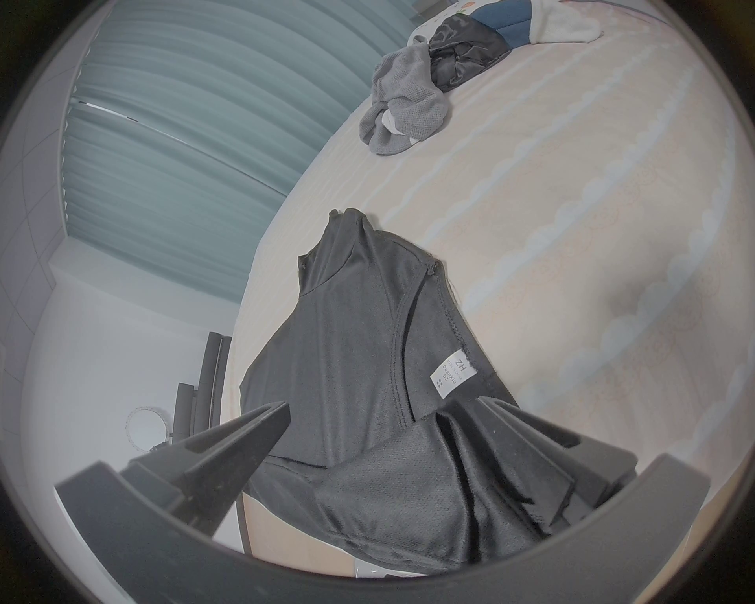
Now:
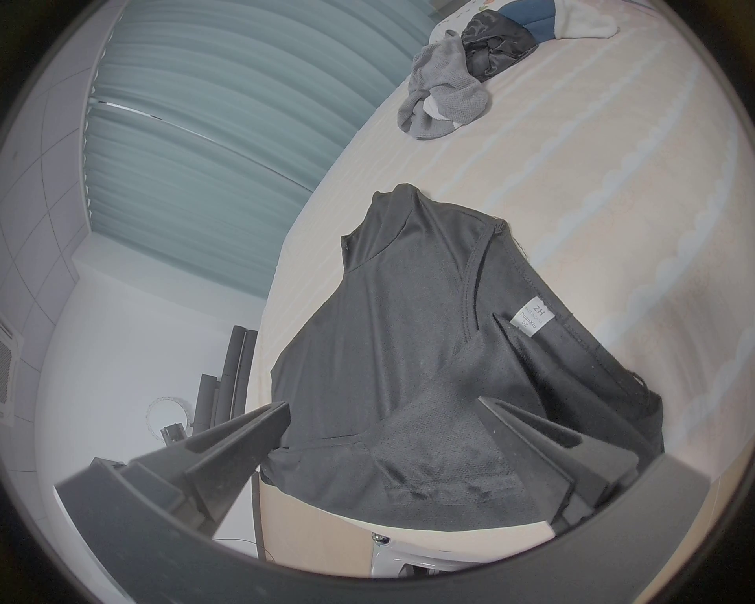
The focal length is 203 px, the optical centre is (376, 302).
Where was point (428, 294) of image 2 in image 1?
[365, 331]
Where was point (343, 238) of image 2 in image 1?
[300, 258]
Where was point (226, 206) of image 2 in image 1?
[200, 210]
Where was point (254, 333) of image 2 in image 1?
[229, 340]
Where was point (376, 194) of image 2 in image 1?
[333, 213]
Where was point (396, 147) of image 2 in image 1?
[358, 160]
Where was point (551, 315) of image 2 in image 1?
[473, 371]
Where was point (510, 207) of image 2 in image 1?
[449, 241]
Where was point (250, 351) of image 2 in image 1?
[225, 359]
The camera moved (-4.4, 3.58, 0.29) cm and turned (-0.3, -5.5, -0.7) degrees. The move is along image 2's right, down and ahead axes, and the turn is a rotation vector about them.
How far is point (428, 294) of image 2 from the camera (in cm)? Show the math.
Same point in image 1: (365, 331)
Lens distortion: small
Without the rotation = (365, 331) rotated by (0.3, 5.5, 0.7) degrees = (384, 330)
Shift in x = 384 - 428 = -44 px
Pixels from centre = 384 - 376 = 8 px
Depth = (focal length * move right - pixels from centre * move ahead) / shift = (203 * (-4.4) - 8 * 0.29) / (-44) = (-893.2 - 2.32) / (-44) = -895.52 / (-44) = 20.4 cm
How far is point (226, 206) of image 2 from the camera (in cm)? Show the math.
Same point in image 1: (200, 210)
Lens distortion: too large to triangulate
Depth by eye ~ 143.4 cm
